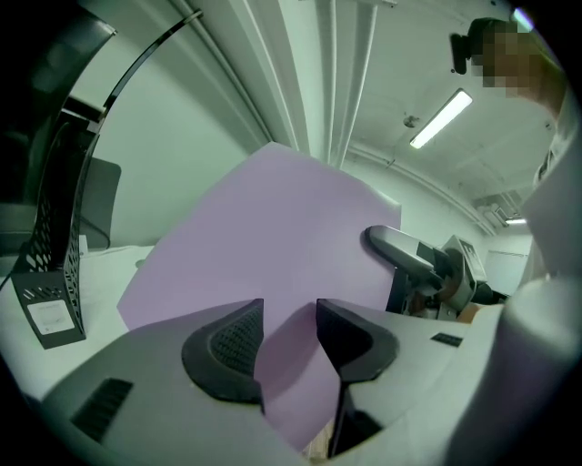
What is the depth value of the point at (x=264, y=135)?
(A) 1144 mm
(B) 812 mm
Answer: (A)
I'm wondering how far the point at (x=264, y=135) is from the point at (x=379, y=145).
(A) 2500 mm
(B) 1318 mm
(C) 695 mm
Answer: (A)
What's the camera's distance to the point at (x=210, y=121)?
(A) 608 mm
(B) 1223 mm
Answer: (A)
Which sits closer to the camera, the point at (x=185, y=153) or the point at (x=268, y=177), in this frame?
(A) the point at (x=268, y=177)
(B) the point at (x=185, y=153)
Answer: (A)
Which of the point at (x=379, y=145) or the point at (x=224, y=255) is the shorter distance from the camera?
(A) the point at (x=379, y=145)
(B) the point at (x=224, y=255)
Answer: (B)
